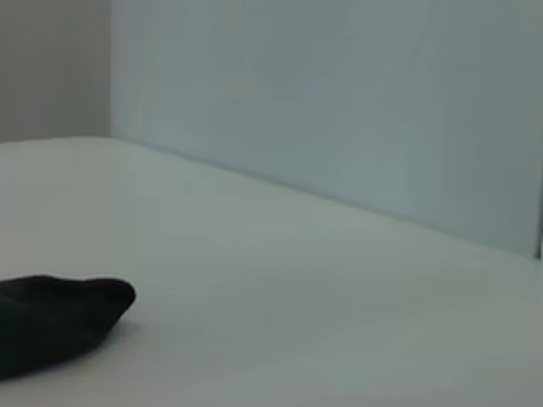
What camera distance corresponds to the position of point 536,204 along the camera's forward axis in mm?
580

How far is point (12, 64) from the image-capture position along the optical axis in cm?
111.0

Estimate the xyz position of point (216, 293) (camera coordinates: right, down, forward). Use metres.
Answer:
(-0.024, 0.039, 0.523)

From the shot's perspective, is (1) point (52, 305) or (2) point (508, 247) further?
(2) point (508, 247)

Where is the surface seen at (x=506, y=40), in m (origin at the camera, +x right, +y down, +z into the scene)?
(0.115, -0.080, 0.579)

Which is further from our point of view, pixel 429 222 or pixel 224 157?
pixel 224 157

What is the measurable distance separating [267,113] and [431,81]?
133 mm

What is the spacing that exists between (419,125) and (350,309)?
156 millimetres

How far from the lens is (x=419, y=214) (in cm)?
63.9

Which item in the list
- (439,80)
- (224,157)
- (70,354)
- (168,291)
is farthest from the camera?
(224,157)

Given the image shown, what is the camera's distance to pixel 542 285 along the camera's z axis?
0.55 metres

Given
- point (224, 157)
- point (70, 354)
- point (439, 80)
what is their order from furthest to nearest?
point (224, 157) > point (439, 80) > point (70, 354)

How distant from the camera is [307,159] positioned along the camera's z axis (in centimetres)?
70.0

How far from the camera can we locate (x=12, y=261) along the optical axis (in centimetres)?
55.7

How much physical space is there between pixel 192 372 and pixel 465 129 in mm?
237

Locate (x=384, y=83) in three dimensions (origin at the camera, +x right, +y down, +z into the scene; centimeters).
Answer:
(6.1, -6.5, 64.6)

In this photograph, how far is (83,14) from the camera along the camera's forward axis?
3.376 ft

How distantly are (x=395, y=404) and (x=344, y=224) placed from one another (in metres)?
0.24

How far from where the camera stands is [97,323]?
44.8cm

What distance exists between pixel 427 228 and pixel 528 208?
0.228ft

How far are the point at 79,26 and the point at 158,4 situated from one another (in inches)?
10.30

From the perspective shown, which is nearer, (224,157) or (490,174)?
(490,174)

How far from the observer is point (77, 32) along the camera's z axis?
3.397 ft
